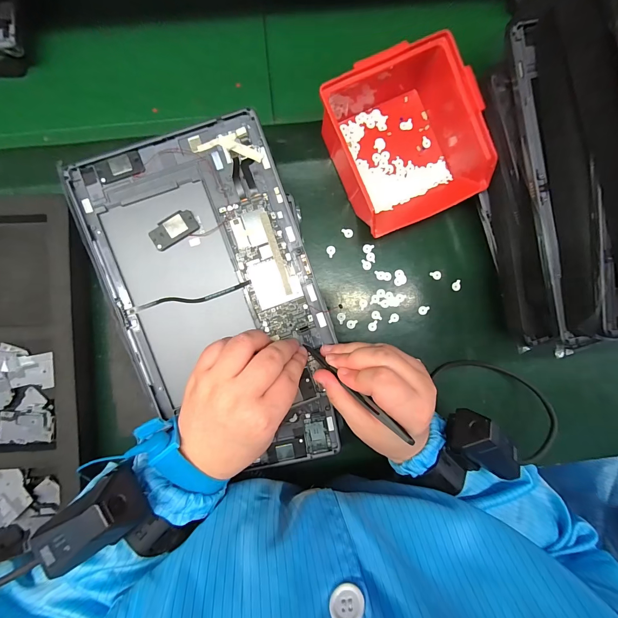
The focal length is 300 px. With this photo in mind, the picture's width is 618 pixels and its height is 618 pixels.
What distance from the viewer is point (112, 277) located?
25.3 cm

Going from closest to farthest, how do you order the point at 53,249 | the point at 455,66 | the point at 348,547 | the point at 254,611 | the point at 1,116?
the point at 254,611, the point at 348,547, the point at 455,66, the point at 53,249, the point at 1,116

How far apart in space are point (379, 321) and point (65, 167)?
311 millimetres

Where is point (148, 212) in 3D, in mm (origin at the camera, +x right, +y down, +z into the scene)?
(-137, -82, 256)

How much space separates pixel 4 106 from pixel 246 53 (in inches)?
10.18

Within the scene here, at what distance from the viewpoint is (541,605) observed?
0.560 ft

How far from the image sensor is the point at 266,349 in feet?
0.728

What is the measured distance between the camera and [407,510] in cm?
21.9

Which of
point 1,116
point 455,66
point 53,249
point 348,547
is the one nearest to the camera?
point 348,547

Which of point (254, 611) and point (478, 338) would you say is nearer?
point (254, 611)

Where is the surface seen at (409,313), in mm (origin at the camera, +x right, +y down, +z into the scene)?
(107, 5, 321)

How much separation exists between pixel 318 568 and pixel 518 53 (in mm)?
393

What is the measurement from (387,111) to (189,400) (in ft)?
1.084

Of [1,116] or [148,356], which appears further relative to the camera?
[1,116]

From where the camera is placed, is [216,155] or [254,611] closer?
[254,611]

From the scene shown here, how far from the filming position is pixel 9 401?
29.2 cm

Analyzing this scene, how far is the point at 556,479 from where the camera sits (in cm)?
49.6

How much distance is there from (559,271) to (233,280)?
0.881 feet

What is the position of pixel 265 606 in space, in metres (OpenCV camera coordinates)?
(-0.024, 0.162, 0.164)

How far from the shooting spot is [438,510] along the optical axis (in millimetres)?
216

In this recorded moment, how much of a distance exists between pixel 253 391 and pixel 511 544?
194mm

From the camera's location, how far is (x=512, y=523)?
24.7cm

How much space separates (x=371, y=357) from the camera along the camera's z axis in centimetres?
22.6
